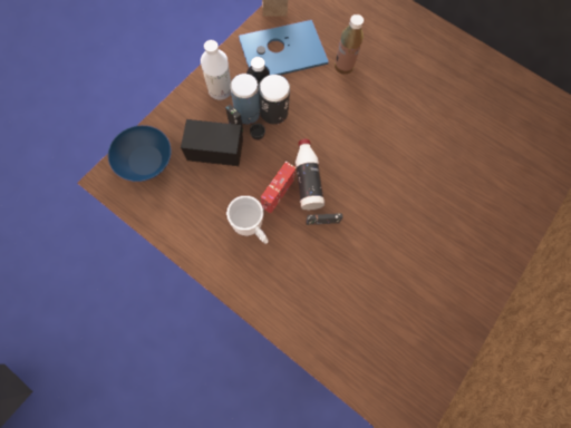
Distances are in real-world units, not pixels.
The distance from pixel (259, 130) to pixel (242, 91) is 12.9 centimetres.
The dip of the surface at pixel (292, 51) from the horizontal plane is 0°.
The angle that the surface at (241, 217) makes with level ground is 1°.
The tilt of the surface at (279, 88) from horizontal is 0°.
